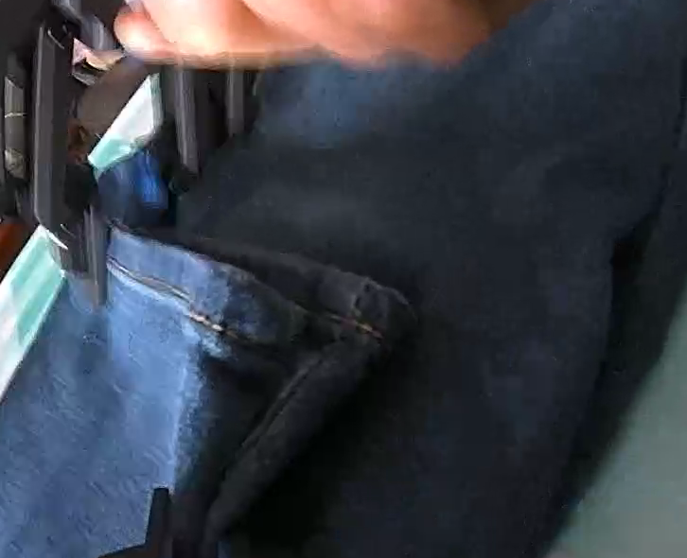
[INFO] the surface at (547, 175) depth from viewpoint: 122 millimetres
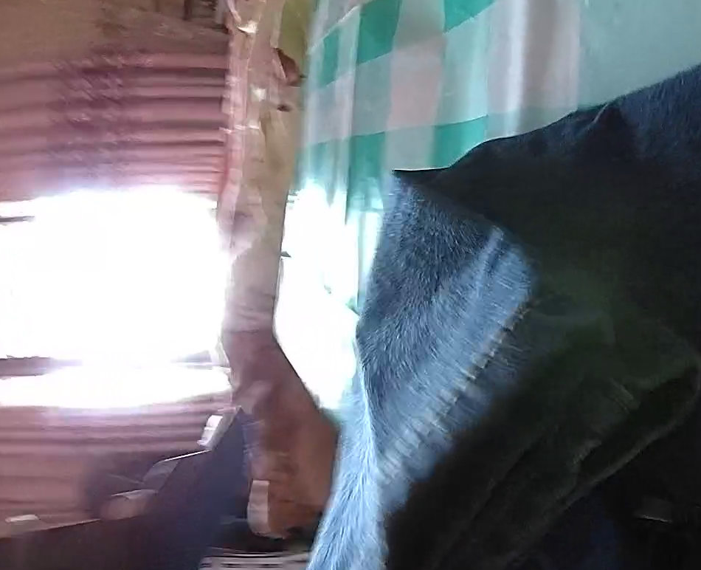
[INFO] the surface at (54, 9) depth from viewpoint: 1798 millimetres
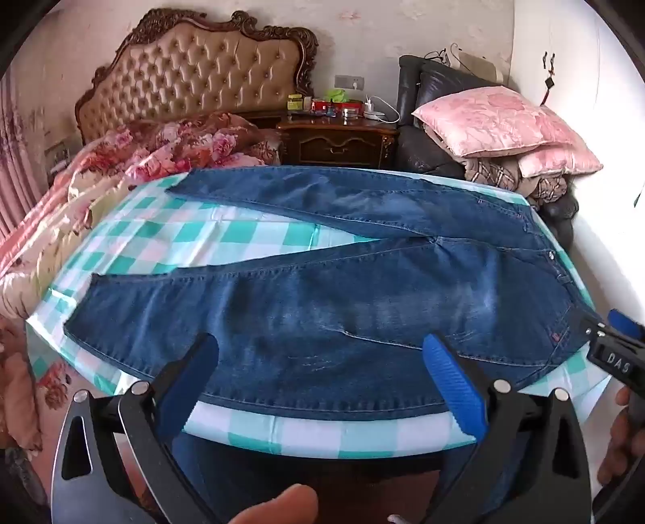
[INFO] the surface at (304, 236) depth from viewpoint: 406 millimetres
